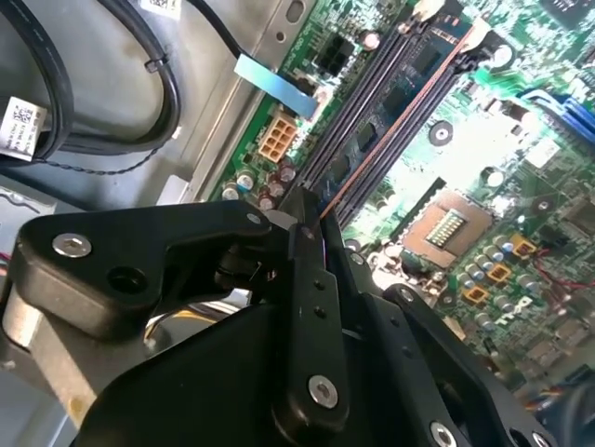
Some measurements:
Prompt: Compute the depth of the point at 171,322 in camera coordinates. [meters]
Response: The depth is 0.236m.

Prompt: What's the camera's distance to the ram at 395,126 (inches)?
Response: About 6.4in from the camera.

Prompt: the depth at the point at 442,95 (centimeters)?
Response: That's 15.8cm.

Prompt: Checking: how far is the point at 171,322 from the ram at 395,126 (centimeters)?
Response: Straight line: 18.0cm.

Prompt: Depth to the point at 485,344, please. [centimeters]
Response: Close to 24.1cm.

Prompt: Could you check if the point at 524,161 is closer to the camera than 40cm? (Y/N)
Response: Y

